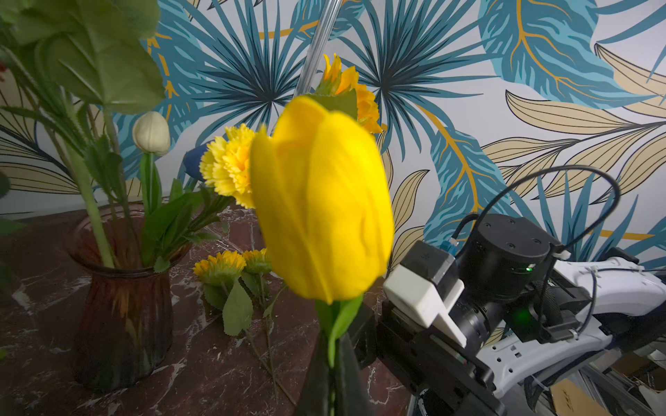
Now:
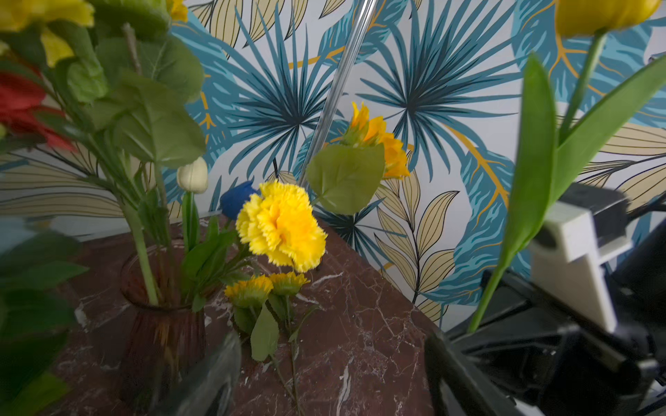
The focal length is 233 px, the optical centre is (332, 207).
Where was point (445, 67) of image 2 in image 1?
[417, 47]
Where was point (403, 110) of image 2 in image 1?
[377, 90]
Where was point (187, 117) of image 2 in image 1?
[141, 52]
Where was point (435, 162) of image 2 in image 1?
[407, 142]
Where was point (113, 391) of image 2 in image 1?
[66, 373]
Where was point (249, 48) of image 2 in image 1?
[214, 11]
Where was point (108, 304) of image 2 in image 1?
[56, 285]
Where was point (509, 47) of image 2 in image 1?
[476, 29]
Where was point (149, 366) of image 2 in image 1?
[108, 341]
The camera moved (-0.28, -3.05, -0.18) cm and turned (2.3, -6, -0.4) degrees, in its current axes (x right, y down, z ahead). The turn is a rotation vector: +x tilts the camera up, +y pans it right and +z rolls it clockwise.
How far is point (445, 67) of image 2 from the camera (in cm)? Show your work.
In image 1: (417, 47)
Lens distortion: small, but non-square pixels can throw off triangulation
Depth: about 61.9 cm
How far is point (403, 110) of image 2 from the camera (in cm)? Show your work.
In image 1: (377, 90)
Lens distortion: small, but non-square pixels can throw off triangulation
Depth: about 70.1 cm
